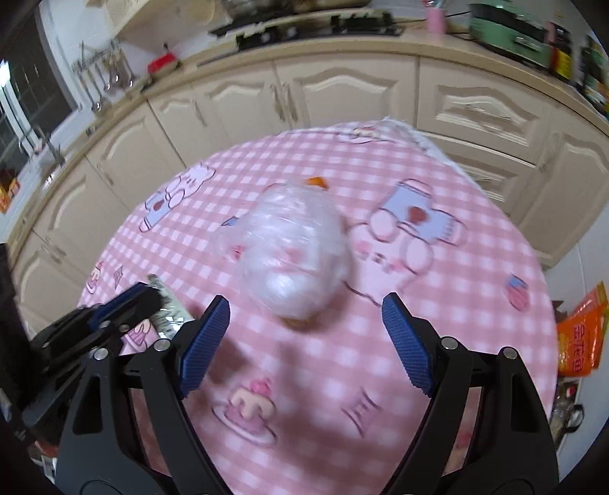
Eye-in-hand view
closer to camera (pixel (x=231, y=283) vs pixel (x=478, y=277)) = Pixel (x=478, y=277)
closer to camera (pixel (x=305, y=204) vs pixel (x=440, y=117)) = Pixel (x=305, y=204)
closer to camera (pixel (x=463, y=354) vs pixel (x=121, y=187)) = Pixel (x=463, y=354)
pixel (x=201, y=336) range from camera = 77 mm
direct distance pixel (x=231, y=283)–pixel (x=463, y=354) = 180 mm
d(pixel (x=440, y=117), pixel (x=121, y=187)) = 1332 mm
